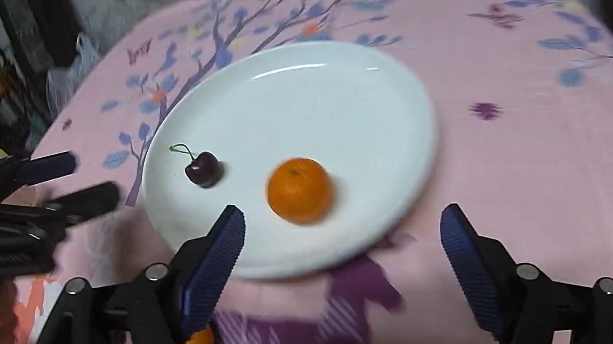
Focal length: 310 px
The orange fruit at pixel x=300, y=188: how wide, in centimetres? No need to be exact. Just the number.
5
